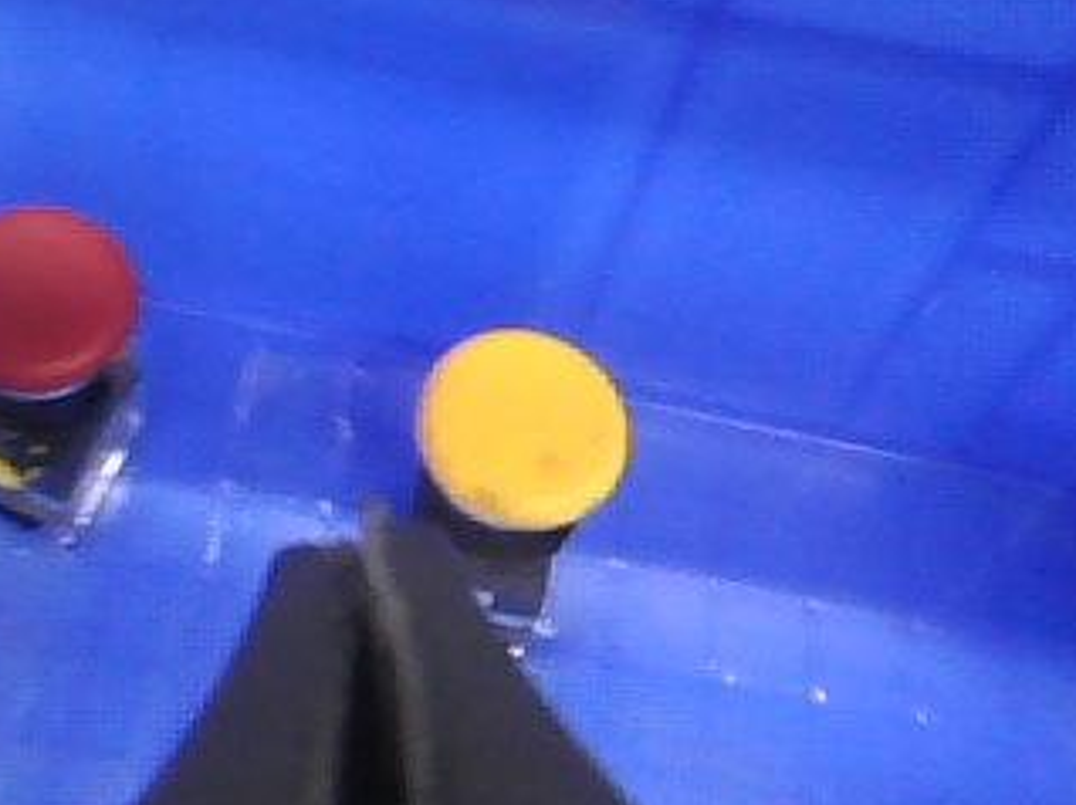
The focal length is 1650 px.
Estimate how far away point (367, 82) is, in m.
0.31
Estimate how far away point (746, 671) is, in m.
0.34
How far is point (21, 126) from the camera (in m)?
0.33
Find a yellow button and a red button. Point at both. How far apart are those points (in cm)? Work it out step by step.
Yellow button: at (519, 414), depth: about 29.2 cm
Red button: at (38, 285), depth: about 29.6 cm
Gap in the image plane: about 8.8 cm
Depth gap = 29.6 - 29.2 = 0.4 cm
Straight-line distance = sqrt(gap in the image plane^2 + depth gap^2) = sqrt(8.8^2 + 0.4^2) = 8.8 cm
